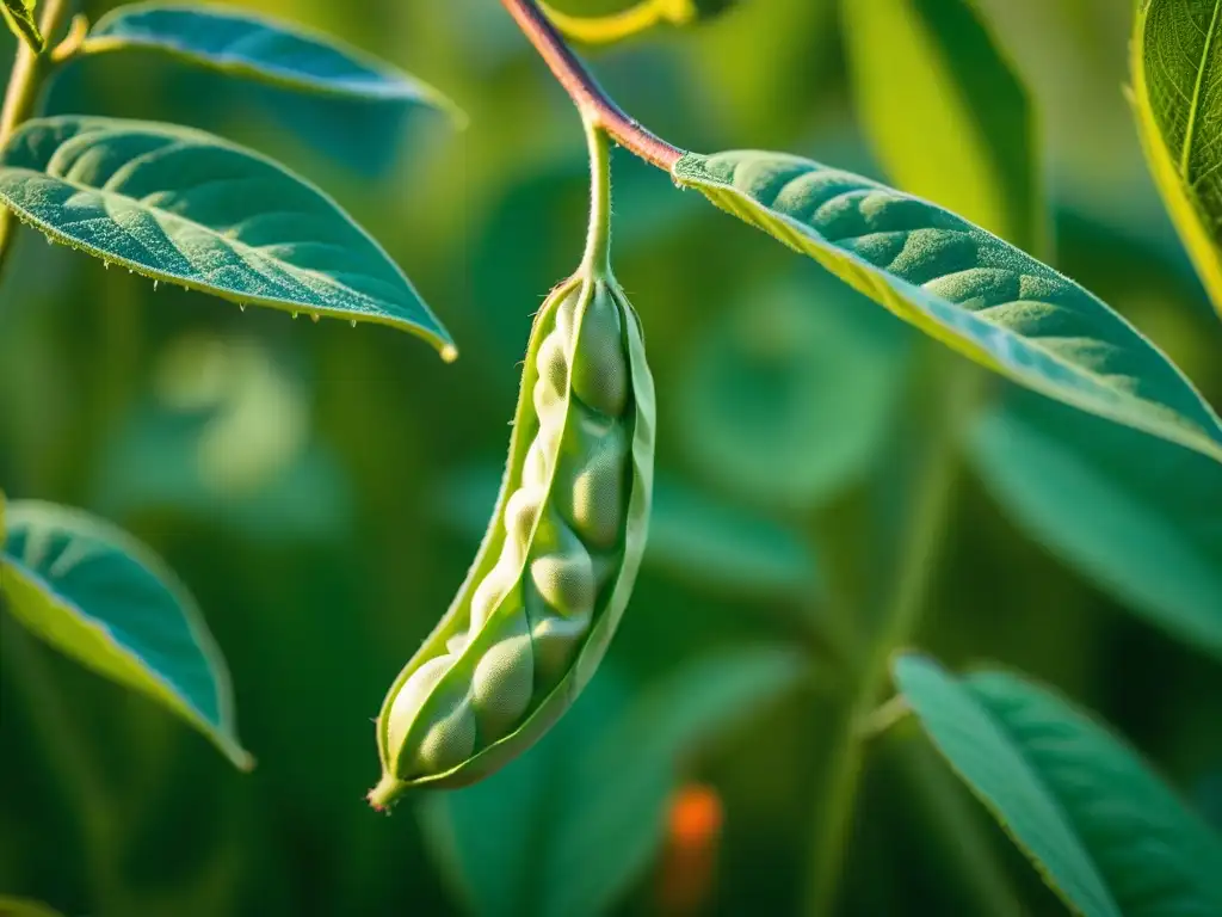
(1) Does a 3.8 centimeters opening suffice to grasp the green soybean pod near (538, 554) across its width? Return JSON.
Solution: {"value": true}
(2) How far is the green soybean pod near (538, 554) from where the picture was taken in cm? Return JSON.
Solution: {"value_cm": 21}
